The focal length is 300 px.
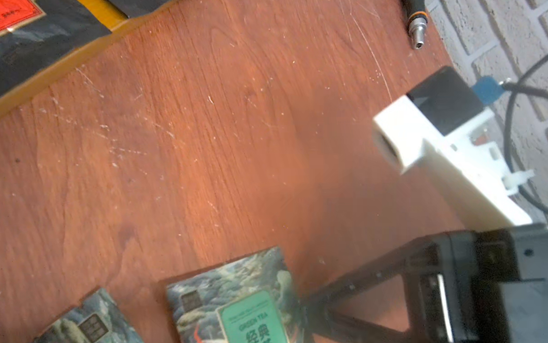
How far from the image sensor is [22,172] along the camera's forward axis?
0.129 metres

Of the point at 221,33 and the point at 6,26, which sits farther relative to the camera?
the point at 221,33

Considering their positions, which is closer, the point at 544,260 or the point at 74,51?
the point at 544,260

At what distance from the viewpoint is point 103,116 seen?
6.37 inches

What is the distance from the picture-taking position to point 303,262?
19.8 centimetres

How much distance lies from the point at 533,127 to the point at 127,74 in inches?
23.33

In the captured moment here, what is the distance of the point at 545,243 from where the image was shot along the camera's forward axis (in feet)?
0.407

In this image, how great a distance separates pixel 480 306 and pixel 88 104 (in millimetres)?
208

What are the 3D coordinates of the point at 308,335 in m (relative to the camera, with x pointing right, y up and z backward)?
(0.020, -0.092, -0.171)

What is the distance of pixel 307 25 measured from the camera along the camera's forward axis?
0.318 meters

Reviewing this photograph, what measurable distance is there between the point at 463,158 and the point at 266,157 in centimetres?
11.6

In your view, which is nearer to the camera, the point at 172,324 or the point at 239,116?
the point at 172,324

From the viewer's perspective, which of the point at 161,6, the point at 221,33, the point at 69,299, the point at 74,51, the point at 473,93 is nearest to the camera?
the point at 69,299

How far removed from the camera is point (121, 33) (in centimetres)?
18.3

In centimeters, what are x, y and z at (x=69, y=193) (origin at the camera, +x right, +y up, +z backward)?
(-9.5, -1.0, -13.7)

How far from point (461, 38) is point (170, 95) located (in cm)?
57.1

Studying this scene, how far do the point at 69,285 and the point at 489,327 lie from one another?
7.03 inches

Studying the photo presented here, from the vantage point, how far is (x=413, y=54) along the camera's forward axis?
1.484ft

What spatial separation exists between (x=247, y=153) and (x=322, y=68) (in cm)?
13.7

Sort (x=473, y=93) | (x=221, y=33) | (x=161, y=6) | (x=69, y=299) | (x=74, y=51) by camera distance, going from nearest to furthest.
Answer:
(x=69, y=299), (x=74, y=51), (x=473, y=93), (x=161, y=6), (x=221, y=33)

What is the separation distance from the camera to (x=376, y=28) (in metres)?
0.410

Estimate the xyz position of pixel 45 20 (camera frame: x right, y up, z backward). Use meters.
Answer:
(-0.107, 0.065, -0.147)

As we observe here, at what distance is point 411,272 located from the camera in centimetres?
14.9
